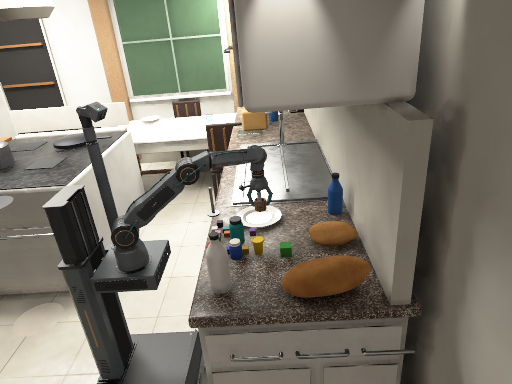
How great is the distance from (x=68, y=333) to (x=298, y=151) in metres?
2.091

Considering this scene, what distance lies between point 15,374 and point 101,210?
127.0 cm

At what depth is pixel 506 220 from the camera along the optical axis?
93.1 cm

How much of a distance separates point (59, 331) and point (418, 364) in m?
2.332

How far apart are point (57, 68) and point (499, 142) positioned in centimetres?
554.4

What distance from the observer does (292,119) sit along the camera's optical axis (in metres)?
3.723

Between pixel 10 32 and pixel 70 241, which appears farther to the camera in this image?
pixel 10 32

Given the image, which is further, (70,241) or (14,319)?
(14,319)

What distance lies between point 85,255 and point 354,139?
1.316 metres

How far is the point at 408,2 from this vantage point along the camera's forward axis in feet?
3.625

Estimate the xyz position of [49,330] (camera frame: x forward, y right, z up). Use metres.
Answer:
(2.658, -1.460, -0.979)

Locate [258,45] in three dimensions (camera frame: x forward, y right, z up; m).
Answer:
(1.159, 0.008, 0.452)

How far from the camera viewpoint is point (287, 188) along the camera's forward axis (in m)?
2.218

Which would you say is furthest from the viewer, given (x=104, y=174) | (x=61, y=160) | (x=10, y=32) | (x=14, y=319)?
(x=10, y=32)

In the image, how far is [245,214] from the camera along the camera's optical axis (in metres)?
2.008

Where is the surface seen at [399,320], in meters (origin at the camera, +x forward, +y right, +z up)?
(1.372, 0.524, -0.469)

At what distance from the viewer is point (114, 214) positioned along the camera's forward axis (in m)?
1.816

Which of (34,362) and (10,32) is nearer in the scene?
(34,362)

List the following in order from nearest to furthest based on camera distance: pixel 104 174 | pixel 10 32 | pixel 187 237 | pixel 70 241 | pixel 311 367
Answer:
pixel 311 367, pixel 70 241, pixel 104 174, pixel 187 237, pixel 10 32

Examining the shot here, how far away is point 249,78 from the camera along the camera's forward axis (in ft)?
3.944

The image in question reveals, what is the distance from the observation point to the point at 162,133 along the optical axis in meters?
4.285

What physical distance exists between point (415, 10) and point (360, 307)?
3.221 feet

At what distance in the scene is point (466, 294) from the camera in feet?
3.785
